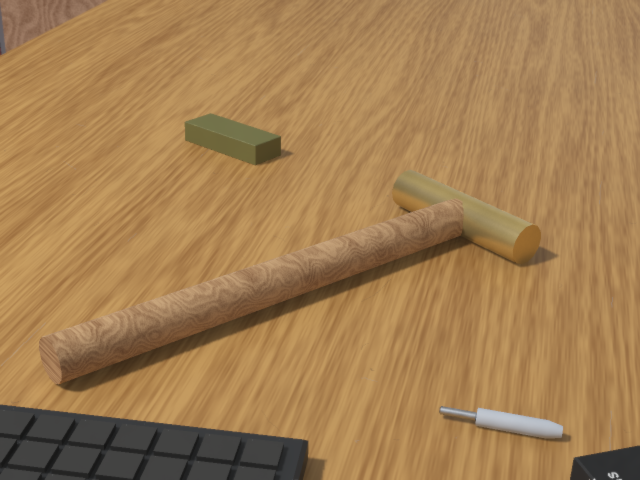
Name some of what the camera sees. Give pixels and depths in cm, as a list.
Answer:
- plug [508,422]: 46.9 cm
- hammer [290,276]: 56.5 cm

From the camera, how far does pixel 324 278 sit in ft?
1.908

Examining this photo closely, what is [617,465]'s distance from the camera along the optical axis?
41.0cm

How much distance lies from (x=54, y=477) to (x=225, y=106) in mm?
527

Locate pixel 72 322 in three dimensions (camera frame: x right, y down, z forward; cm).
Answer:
(-13.7, 4.6, 55.2)

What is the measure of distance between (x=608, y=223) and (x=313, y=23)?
0.574 meters

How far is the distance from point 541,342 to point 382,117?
372mm

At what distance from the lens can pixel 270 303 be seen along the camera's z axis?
56.2cm

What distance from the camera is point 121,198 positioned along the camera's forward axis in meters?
0.704

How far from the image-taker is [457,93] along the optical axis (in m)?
0.942

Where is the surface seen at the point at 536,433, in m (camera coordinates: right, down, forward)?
(0.101, 0.091, 0.467)

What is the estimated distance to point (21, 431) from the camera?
43.6 cm

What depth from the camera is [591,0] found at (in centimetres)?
131.9

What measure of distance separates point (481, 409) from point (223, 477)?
5.26 inches

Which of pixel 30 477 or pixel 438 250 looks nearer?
pixel 30 477

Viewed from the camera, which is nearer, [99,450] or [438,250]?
[99,450]

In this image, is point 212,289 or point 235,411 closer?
point 235,411

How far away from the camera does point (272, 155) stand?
0.778 meters
